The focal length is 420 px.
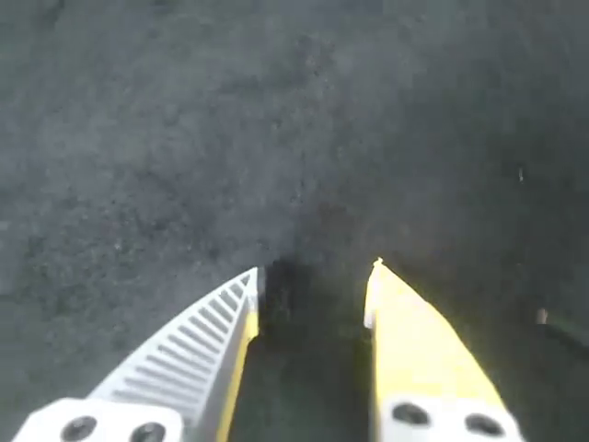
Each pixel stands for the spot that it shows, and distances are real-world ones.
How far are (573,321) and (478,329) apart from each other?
31 mm

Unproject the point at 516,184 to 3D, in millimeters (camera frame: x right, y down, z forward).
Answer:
(73, -10, 132)

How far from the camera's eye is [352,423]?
136 mm

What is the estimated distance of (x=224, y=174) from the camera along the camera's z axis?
0.131m

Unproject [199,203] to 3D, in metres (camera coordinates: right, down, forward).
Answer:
(-0.027, -0.004, 0.132)

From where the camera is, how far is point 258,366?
0.443 ft

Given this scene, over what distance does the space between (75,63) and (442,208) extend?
0.122m

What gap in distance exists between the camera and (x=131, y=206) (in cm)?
13.2

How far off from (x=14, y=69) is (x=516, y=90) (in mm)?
155

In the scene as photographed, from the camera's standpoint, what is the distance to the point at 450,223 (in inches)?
5.22

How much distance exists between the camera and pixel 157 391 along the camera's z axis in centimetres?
7.9

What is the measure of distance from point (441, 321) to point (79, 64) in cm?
12.6

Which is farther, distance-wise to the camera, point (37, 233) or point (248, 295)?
point (37, 233)

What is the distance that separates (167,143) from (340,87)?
0.056m

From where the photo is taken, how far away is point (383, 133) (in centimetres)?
13.1

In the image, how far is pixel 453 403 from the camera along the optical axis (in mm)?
74

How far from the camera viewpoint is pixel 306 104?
0.426 ft

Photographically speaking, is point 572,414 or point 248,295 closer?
point 248,295

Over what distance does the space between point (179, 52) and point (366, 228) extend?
0.079 metres

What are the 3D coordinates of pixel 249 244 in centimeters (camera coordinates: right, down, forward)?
(-1.1, 0.9, 13.3)
